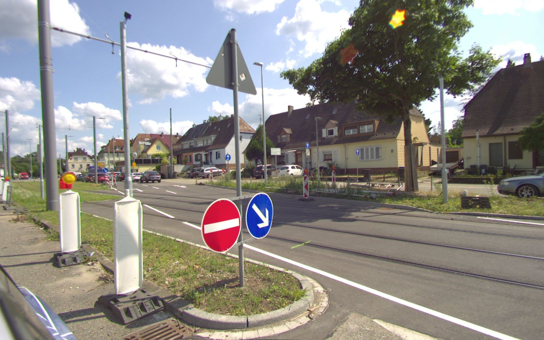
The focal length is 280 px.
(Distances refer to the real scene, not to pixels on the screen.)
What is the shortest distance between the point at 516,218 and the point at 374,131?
75.9 feet

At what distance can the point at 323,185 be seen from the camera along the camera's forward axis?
1750cm

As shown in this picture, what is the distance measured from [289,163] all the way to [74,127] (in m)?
27.4

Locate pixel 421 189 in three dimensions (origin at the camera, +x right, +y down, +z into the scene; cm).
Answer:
(749, 95, 1375)

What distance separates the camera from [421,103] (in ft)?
56.5

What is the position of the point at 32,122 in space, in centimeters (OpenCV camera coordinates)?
(-2696, -521, 3235)

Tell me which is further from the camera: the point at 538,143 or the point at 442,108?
the point at 538,143

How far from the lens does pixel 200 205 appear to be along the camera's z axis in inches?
485

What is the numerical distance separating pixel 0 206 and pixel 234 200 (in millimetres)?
11854

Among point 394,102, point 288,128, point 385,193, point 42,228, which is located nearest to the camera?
point 42,228

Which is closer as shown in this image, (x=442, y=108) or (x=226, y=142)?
(x=442, y=108)

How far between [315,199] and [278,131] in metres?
29.0

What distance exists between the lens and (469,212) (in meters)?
8.35

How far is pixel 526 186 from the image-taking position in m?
10.7

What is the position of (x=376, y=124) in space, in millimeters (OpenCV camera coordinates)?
(11395, -4507, 29603)

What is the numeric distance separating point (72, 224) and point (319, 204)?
27.2 ft

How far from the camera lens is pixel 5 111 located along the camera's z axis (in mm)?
30687

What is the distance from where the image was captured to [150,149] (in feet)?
242

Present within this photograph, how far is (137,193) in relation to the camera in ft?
71.9

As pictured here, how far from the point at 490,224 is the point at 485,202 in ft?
7.63

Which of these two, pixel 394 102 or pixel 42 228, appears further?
pixel 394 102

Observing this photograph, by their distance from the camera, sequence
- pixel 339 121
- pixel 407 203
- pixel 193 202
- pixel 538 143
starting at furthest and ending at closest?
1. pixel 339 121
2. pixel 538 143
3. pixel 193 202
4. pixel 407 203

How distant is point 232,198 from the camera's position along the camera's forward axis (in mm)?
14808
